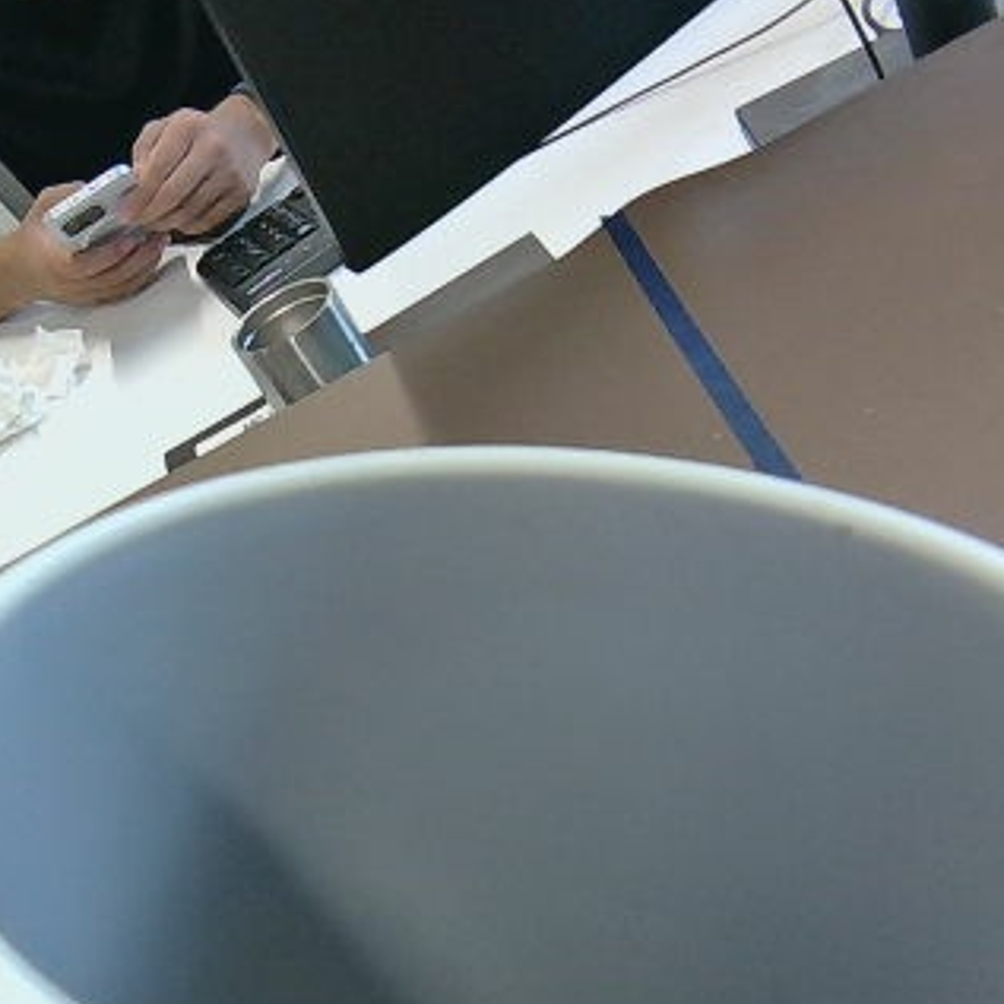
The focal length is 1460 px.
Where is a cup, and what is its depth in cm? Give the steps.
Position in the image: (299, 340)
Edge pixels: (247, 367), (346, 311)
Apparent size = √((346 - 247)² + (367 - 311)²) = 114 px
Physical size ≈ 5.5 cm
Depth = focal length · physical size / apparent size = 1460 · 5.5 / 114 = 70.4 cm
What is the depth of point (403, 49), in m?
0.634
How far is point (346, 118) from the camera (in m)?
0.635
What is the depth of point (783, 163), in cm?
61.7
